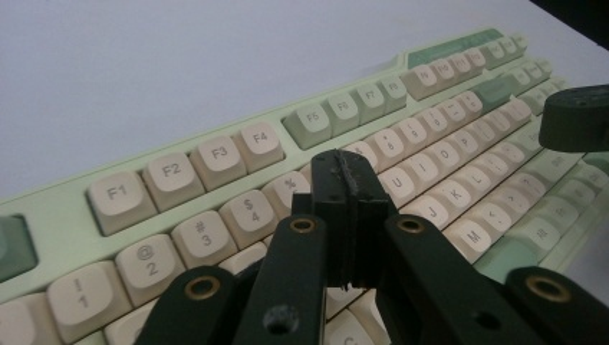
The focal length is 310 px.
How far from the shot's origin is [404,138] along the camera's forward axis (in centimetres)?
15.8

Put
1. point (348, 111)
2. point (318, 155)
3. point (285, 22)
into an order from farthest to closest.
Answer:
point (285, 22)
point (348, 111)
point (318, 155)

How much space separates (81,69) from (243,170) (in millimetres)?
133

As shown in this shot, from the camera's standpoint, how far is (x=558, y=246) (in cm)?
15.4

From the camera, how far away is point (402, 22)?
300mm

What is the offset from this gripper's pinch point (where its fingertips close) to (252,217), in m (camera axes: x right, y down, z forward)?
(-0.029, 0.015, 0.004)

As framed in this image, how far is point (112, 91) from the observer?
0.18m

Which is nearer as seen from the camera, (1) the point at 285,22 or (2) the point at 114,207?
(2) the point at 114,207

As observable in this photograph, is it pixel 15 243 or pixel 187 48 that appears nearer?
pixel 15 243

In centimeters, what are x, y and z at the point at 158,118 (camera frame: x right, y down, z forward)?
(-8.2, -3.0, 17.5)

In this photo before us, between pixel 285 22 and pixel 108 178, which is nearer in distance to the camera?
pixel 108 178

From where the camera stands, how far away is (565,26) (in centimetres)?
38.5

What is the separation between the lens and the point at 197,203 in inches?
4.68

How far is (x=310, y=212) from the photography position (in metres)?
0.09

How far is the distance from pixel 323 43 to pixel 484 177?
0.524 ft

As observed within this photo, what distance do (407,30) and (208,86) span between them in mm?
200

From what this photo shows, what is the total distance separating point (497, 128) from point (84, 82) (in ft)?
0.80

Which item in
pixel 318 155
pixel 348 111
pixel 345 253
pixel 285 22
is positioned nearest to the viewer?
pixel 345 253

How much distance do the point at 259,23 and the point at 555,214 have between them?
23.3cm

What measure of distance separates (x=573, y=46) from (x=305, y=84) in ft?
1.15

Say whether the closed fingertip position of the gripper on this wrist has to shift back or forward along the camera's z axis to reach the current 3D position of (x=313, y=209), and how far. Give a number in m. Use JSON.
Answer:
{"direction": "back", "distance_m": 0.032}

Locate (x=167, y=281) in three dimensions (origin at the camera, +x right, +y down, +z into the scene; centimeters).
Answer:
(-4.4, 3.5, 9.9)

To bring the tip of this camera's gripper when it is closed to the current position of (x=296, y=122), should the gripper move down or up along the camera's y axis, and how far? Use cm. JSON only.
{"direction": "up", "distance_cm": 2.5}

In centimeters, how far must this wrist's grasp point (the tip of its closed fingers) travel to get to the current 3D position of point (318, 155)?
1.5

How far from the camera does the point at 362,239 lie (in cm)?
7.8

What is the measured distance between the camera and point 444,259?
6.1 cm

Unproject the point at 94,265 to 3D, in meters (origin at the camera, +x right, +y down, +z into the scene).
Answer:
(-0.064, 0.028, 0.094)
